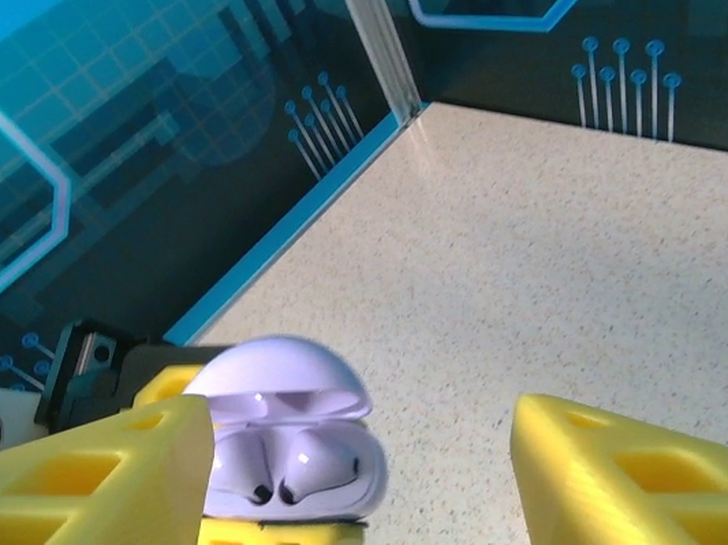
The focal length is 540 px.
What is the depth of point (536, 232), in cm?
62.8
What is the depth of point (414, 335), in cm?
59.4
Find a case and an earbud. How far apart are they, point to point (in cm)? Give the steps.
Case: pixel (276, 387), depth ~ 12.0 cm
Earbud: pixel (321, 463), depth ~ 11.8 cm
Offset in the image plane ~ 2.0 cm
Depth offset = 12.0 - 11.8 = 0.2 cm
Total distance = sqrt(offset in the image plane**2 + depth offset**2) = sqrt(2.0**2 + 0.2**2) = 2.0 cm
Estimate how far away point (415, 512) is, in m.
0.47
